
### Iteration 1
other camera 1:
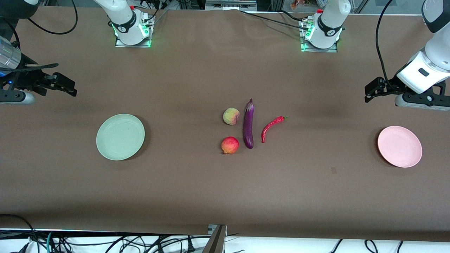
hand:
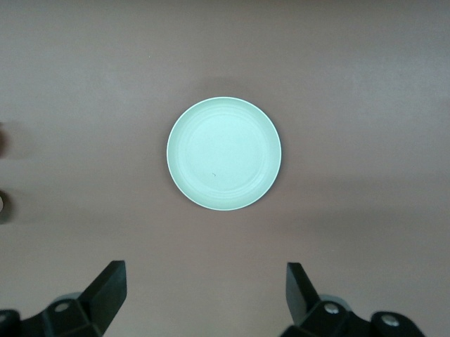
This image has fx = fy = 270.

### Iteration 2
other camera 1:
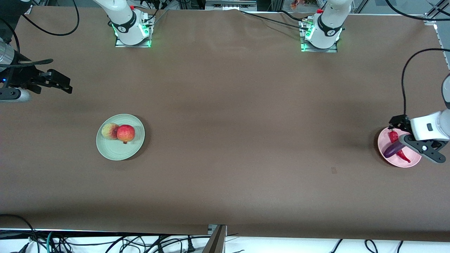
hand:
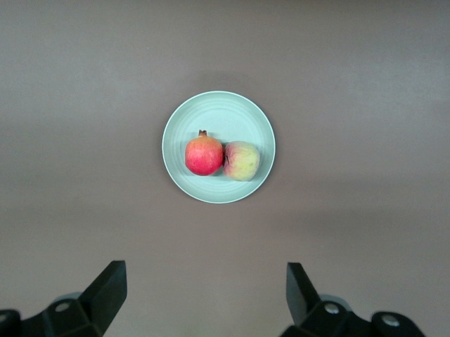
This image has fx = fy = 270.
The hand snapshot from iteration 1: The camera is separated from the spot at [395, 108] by 53.7 cm.
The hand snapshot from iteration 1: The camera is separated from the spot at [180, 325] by 62.7 cm.
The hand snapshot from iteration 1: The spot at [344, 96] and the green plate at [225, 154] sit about 26.2 cm from each other.
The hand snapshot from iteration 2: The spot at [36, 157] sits 57.8 cm from the camera.
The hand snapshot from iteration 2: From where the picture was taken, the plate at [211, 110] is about 54.9 cm away.
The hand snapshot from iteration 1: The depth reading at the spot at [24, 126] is 56.1 cm.
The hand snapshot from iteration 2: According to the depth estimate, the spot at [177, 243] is 60.7 cm from the camera.
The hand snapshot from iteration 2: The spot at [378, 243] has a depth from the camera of 59.8 cm.
